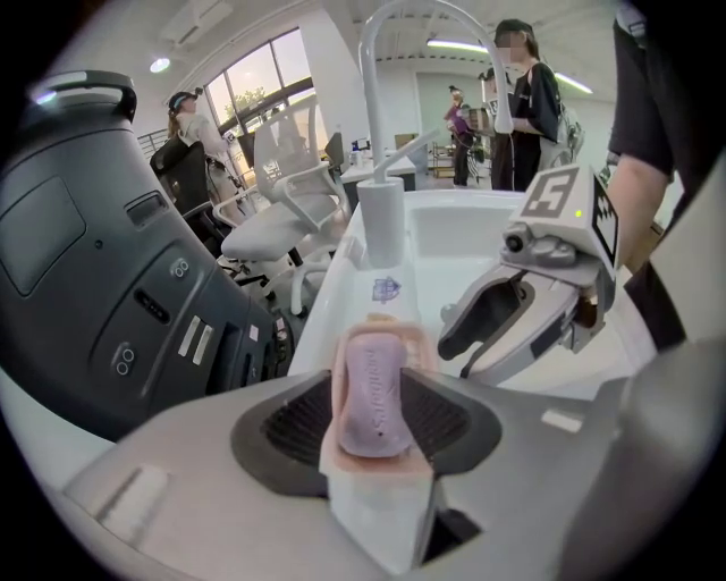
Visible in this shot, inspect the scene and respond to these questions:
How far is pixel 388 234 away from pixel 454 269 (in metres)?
0.28

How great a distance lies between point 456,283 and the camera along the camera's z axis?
38.2 cm

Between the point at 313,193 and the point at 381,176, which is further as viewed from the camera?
the point at 313,193

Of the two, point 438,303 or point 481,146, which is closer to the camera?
point 438,303

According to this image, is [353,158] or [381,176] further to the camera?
[353,158]

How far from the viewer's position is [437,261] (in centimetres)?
42.6

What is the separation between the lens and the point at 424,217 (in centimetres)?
38.4

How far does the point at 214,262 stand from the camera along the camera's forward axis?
413mm

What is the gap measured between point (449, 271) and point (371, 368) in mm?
361

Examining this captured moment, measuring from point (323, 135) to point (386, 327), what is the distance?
470.3cm

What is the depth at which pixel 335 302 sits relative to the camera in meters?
0.19

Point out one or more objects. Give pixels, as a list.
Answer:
- peachy-pink soap dish (330, 452)

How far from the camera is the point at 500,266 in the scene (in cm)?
14.9

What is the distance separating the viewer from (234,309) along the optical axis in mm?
438

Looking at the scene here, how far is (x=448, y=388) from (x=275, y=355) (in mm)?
646

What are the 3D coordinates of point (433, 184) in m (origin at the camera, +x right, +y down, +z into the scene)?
(1.336, -2.006, 2.847)

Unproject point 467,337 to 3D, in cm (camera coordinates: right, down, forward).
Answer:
(10.0, 4.8, 14.7)

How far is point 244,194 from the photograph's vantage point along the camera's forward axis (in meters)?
0.76
